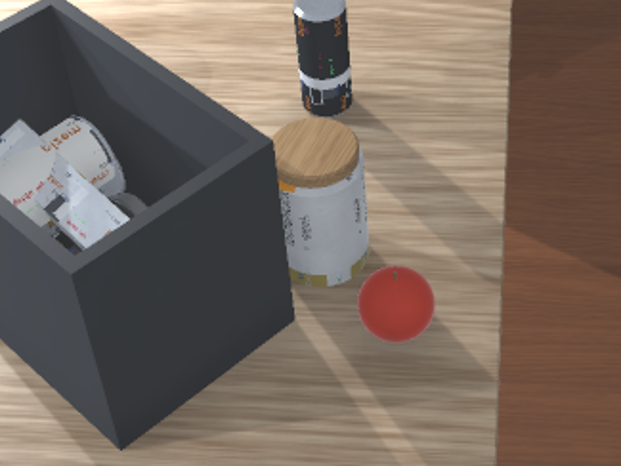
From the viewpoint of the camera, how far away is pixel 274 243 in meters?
1.204

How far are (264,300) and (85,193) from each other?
0.591ft

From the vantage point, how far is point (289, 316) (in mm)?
1278

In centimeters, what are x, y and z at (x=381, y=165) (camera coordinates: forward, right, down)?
(142.4, 7.2, -6.9)

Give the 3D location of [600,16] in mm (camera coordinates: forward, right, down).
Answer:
(2651, 554, -414)

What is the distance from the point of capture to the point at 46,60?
4.305 ft

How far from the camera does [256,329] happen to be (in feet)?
4.106

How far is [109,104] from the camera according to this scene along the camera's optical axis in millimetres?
1304

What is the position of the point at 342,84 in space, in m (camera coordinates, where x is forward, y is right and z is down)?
(1.454, 0.034, -0.153)

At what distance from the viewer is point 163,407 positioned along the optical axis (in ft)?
3.973

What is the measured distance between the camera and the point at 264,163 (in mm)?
1138

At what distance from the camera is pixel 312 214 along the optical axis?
4.064 feet

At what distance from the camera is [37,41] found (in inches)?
50.89
